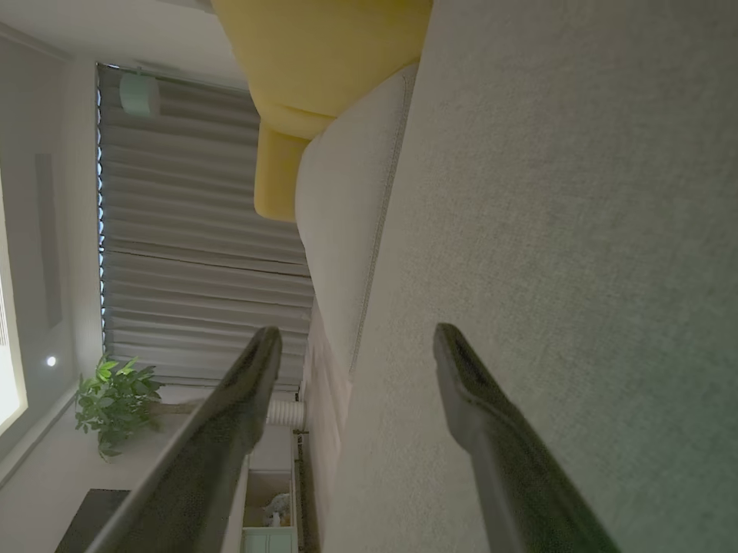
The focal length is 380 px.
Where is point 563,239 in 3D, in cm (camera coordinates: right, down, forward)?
(7.7, -1.5, 15.5)

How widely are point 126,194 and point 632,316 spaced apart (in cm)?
398.1

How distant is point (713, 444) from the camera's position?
3.90 inches

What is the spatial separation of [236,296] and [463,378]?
391.2 centimetres

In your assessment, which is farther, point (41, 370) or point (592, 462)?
point (41, 370)

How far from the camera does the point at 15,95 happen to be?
2.497 meters

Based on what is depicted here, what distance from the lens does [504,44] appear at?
0.221 meters

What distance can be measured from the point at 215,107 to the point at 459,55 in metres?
3.550

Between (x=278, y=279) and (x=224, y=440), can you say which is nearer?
(x=224, y=440)

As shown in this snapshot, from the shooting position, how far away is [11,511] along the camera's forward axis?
7.392ft

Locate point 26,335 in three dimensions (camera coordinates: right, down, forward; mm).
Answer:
(-2734, 462, 2817)

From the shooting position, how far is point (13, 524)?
2.180 metres

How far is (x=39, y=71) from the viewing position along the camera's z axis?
2.716 meters

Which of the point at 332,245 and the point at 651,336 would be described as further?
the point at 332,245

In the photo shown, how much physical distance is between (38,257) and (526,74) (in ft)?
12.670

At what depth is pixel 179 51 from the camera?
2.253 metres

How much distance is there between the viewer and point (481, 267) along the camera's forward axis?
0.204 meters
